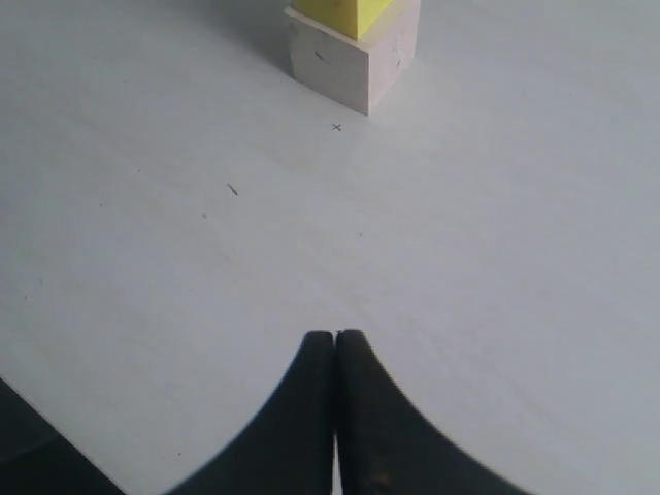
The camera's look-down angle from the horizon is 68°.
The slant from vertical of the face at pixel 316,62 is 1°.
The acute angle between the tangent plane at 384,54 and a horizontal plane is 89°.
